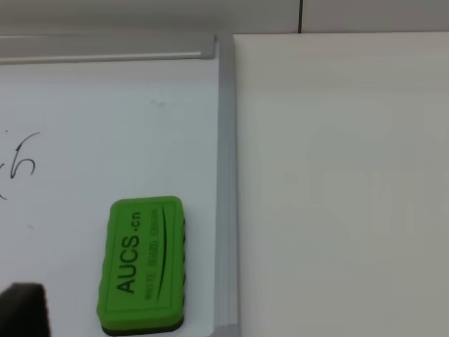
Prompt: Is the eraser on the left or right of the gripper as seen in the photo?
(A) left
(B) right
Response: (A) left

